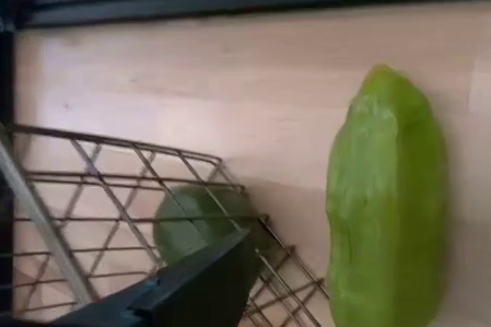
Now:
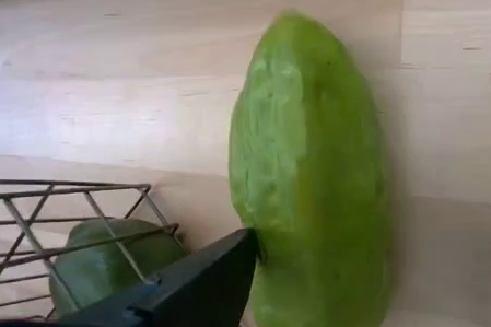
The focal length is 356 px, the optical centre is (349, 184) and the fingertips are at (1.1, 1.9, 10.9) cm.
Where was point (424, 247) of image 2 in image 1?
[473, 261]
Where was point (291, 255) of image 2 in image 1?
[374, 255]
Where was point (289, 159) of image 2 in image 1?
[382, 181]
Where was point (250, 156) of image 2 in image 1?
[349, 176]
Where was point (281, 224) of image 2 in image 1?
[369, 230]
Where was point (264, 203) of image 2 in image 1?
[357, 213]
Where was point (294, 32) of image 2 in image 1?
[390, 85]
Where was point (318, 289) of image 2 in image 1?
[391, 284]
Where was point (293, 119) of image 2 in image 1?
[387, 152]
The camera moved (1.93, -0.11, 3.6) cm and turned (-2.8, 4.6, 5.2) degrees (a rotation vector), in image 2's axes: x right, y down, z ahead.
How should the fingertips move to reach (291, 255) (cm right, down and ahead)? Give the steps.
Match in image 1: (374, 255)
Lens distortion: small
With the camera's turn undone = (374, 255) rotated by (2.8, -4.6, -5.2) degrees = (351, 236)
Shift in x = 351 - 291 = 60 px
Pixels from centre = 351 - 349 = 2 px
Depth = (focal length * move right - pixels from centre * move ahead) / shift = (356 * 1.93 - 2 * 3.6) / 60 = (687.08 - 7.2) / 60 = 679.88 / 60 = 11.3 cm
Right of the camera = (x - centre x) * depth / focal length = (291 - 349) * 11.3 / 356 = -1.8 cm
Down from the camera = (y - centre y) * depth / focal length = (255 - 184) * 11.3 / 356 = 2.3 cm
Offset = (right, down, depth) - fingertips = (-1.8, 2.3, 11.3) - (1.1, 1.9, 10.9) = (-2.9, 0.4, 0.4) cm
Between the fingers? maybe
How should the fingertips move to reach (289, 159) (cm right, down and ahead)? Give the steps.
Match in image 1: (382, 181)
Lens distortion: small
With the camera's turn undone = (382, 181) rotated by (2.8, -4.6, -5.2) degrees = (352, 162)
Shift in x = 352 - 289 = 63 px
Pixels from centre = 352 - 349 = 3 px
Depth = (focal length * move right - pixels from centre * move ahead) / shift = (356 * 1.93 - 3 * 3.6) / 63 = (687.08 - 10.8) / 63 = 676.28 / 63 = 10.7 cm
Right of the camera = (x - centre x) * depth / focal length = (289 - 349) * 10.7 / 356 = -1.8 cm
Down from the camera = (y - centre y) * depth / focal length = (159 - 184) * 10.7 / 356 = -0.8 cm
Offset = (right, down, depth) - fingertips = (-1.8, -0.8, 10.7) - (1.1, 1.9, 10.9) = (-2.9, -2.7, -0.2) cm
Between the fingers? no
